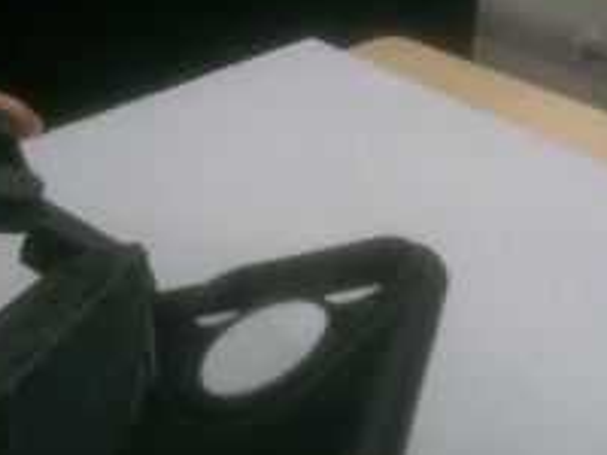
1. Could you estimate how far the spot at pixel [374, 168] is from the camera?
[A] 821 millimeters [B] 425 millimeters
B
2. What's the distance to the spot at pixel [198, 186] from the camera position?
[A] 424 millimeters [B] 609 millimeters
A
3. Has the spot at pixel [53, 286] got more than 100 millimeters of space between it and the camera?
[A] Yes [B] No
B
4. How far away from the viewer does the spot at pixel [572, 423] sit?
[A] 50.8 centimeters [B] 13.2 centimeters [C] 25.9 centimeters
C
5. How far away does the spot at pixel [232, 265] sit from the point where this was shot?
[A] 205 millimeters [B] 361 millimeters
B
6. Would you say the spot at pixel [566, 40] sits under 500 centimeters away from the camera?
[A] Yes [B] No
A
